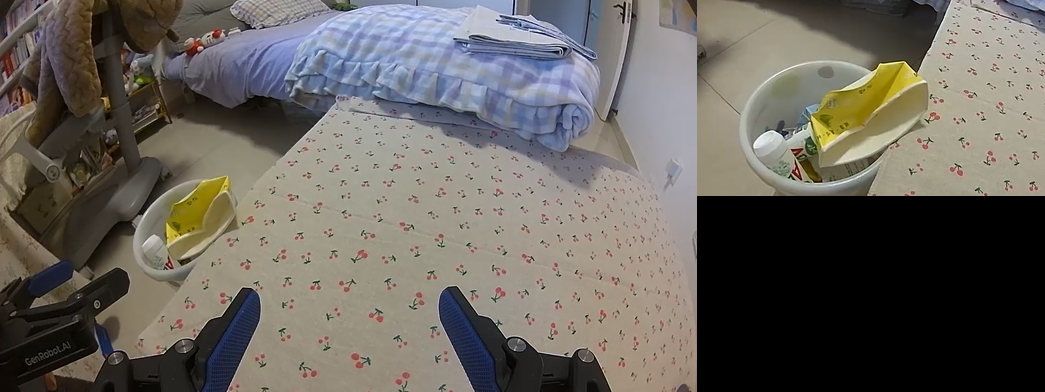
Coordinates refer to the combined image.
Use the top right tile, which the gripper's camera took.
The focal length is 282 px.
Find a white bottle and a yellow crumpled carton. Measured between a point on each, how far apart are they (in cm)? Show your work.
White bottle: pixel (772, 148), depth ≈ 28.3 cm
Yellow crumpled carton: pixel (869, 113), depth ≈ 28.8 cm
Gap in the image plane ≈ 10.9 cm
Depth gap = 28.8 − 28.3 = 0.5 cm
Total distance = √(gap in the image plane² + depth gap²) = √(10.9² + 0.5²) = 10.9 cm
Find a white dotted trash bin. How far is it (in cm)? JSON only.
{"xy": [778, 109], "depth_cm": 37.1}
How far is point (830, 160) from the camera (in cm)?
27.9
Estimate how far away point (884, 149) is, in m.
0.28
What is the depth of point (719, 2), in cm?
116.5
